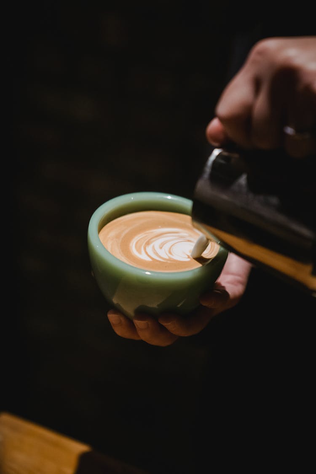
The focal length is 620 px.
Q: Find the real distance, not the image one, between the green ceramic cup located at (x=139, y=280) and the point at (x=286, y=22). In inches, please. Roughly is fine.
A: 13
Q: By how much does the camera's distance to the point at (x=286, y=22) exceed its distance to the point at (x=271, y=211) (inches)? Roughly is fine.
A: 8
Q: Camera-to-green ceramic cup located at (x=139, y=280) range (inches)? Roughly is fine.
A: 16
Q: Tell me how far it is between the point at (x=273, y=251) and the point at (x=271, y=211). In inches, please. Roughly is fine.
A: 1
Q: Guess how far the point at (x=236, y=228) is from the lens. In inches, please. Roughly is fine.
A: 16
